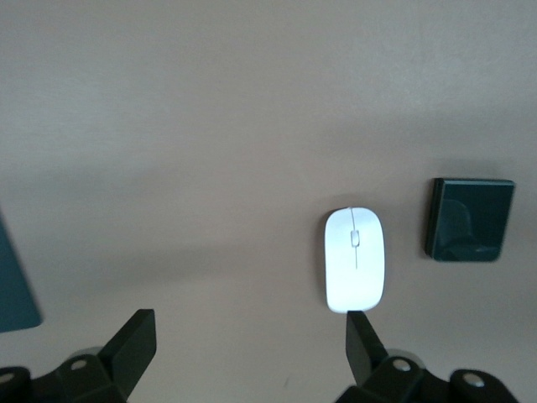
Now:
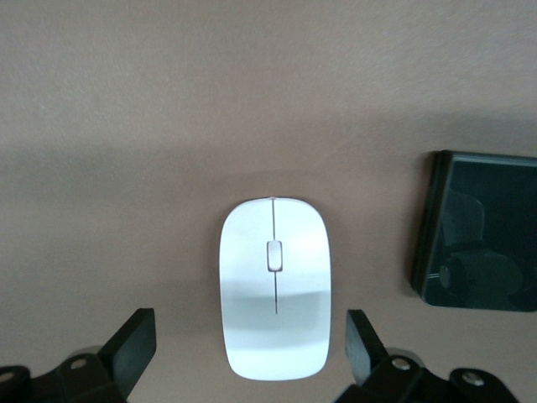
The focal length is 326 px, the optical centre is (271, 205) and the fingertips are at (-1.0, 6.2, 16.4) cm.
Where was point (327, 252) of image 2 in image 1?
[381, 235]
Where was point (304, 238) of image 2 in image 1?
[370, 228]
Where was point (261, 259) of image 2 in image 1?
[348, 240]
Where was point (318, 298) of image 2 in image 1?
[378, 260]
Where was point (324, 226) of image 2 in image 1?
[379, 222]
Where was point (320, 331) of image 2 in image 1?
[379, 277]
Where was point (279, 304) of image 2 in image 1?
[358, 264]
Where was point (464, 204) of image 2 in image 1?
[454, 212]
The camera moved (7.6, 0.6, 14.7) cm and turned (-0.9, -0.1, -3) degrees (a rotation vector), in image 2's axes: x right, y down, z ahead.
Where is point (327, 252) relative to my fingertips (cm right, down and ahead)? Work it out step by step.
In image 1: (381, 235)
Lens distortion: small
Corrected for the turn = (381, 235) rotated by (0.9, 0.1, 3) degrees = (380, 236)
Shift in x = 380 − 327 = 53 px
Pixels from centre = 380 − 271 = 109 px
Depth = (focal length × move right − pixels from centre × move ahead) / shift = (326 × 7.6 − 109 × 14.7) / 53 = (2477.6 − 1602.3) / 53 = 875.3 / 53 = 16.5 cm
Right of the camera = (x − centre x) × depth / focal length = (327 − 271) × 16.5 / 326 = 2.8 cm
Down from the camera = (y − centre y) × depth / focal length = (252 − 205) × 16.5 / 326 = 2.4 cm
Offset = (right, down, depth) − fingertips = (2.8, 2.4, 16.5) − (-1.0, 6.2, 16.4) = (3.8, -3.8, 0.1) cm
Between the fingers? no
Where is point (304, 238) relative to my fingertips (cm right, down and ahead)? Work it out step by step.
In image 1: (370, 228)
Lens distortion: small
Corrected for the turn = (370, 228) rotated by (0.9, 0.1, 3) degrees = (369, 228)
Shift in x = 369 − 304 = 65 px
Pixels from centre = 369 − 271 = 98 px
Depth = (focal length × move right − pixels from centre × move ahead) / shift = (326 × 7.6 − 98 × 14.7) / 65 = (2477.6 − 1440.6) / 65 = 1037 / 65 = 16.0 cm
Right of the camera = (x − centre x) × depth / focal length = (304 − 271) × 16.0 / 326 = 1.6 cm
Down from the camera = (y − centre y) × depth / focal length = (238 − 205) × 16.0 / 326 = 1.6 cm
Offset = (right, down, depth) − fingertips = (1.6, 1.6, 16.0) − (-1.0, 6.2, 16.4) = (2.6, -4.6, -0.4) cm
Between the fingers? no
